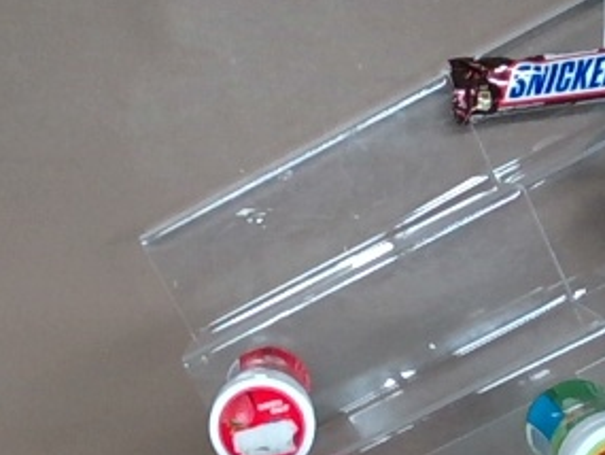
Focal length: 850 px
As far as I can tell, point column 94, row 132 is 569 mm from the camera.
The z-distance from the camera to point column 281, row 192 is 566 mm.
The z-distance from the camera to point column 601, row 149 is 548 mm.
Measured in 3D, the distance from point column 94, row 132 to point column 601, row 149 is 331 mm.
